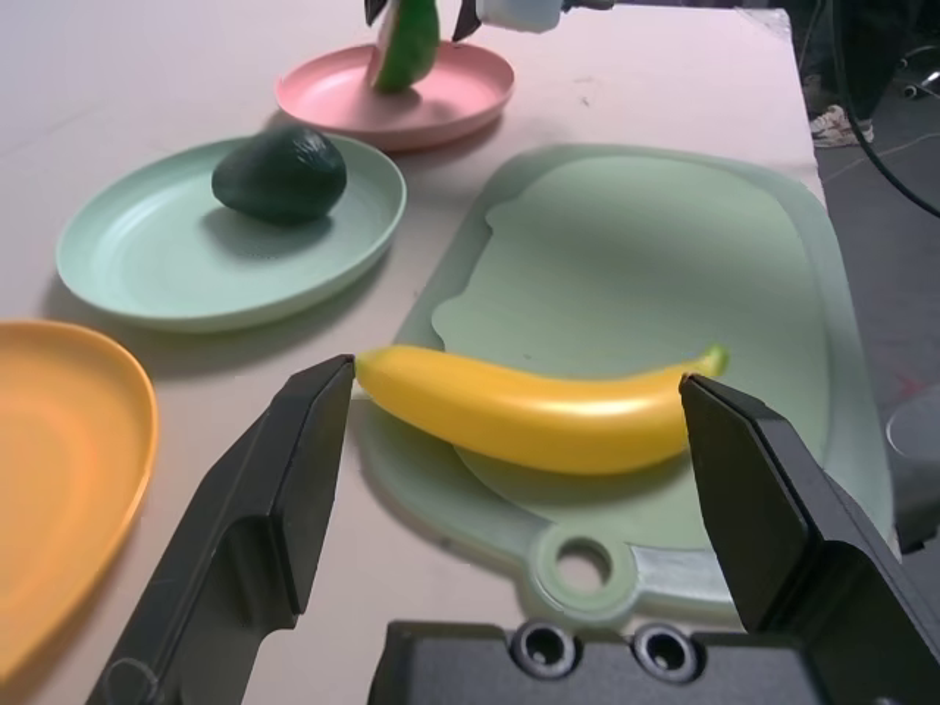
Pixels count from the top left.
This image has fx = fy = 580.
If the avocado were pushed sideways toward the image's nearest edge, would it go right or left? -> left
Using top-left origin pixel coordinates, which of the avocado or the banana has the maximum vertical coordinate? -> the banana
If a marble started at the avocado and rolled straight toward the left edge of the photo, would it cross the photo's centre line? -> no
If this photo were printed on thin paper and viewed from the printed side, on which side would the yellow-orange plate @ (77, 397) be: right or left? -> left
